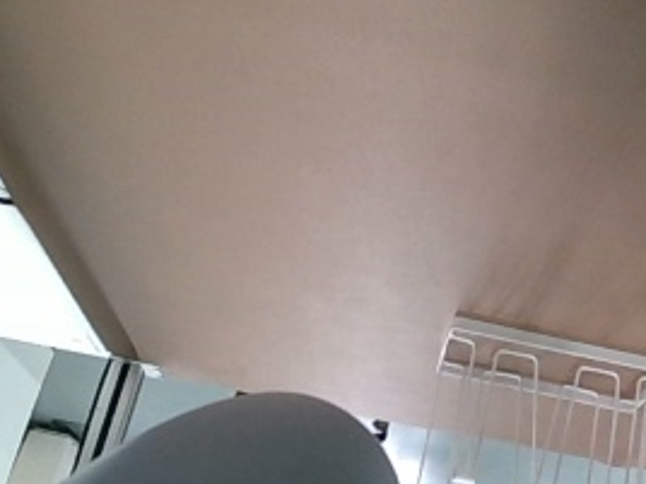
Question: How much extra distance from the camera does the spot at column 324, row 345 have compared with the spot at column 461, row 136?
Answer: The additional distance from the camera to the spot at column 324, row 345, beyond the spot at column 461, row 136, is 44.1 cm.

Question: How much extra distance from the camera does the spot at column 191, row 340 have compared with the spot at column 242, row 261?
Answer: The additional distance from the camera to the spot at column 191, row 340, beyond the spot at column 242, row 261, is 25.7 cm.

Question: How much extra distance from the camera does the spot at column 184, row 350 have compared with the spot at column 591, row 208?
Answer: The additional distance from the camera to the spot at column 184, row 350, beyond the spot at column 591, row 208, is 53.5 cm.

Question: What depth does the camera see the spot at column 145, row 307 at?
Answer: From the look of it, the spot at column 145, row 307 is 112.2 cm from the camera.

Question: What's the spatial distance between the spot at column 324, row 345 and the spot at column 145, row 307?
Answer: The spot at column 324, row 345 and the spot at column 145, row 307 sit about 21.0 cm from each other.

